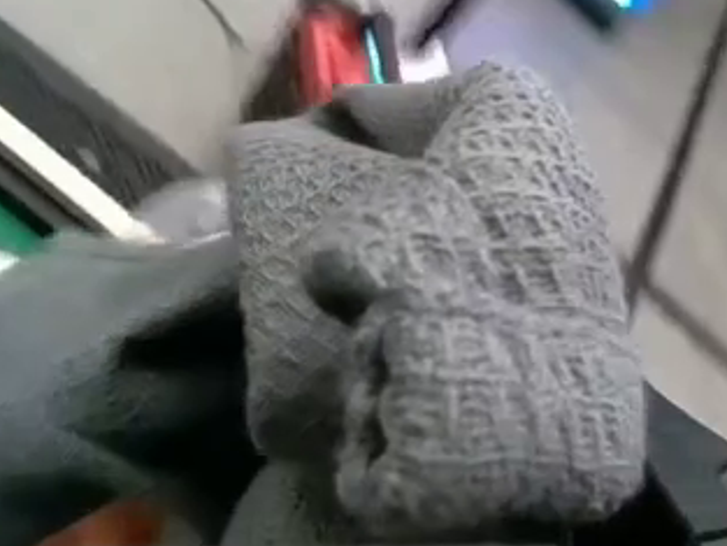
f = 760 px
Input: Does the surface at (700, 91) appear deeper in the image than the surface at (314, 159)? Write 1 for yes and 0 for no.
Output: 1
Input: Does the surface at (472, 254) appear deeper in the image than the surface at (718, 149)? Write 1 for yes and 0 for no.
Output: 0
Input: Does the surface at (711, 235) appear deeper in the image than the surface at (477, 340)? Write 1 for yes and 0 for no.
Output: 1
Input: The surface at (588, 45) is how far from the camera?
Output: ~249cm
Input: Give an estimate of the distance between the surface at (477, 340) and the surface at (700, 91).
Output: ~304cm
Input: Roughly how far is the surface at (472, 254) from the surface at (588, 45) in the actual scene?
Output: ~264cm
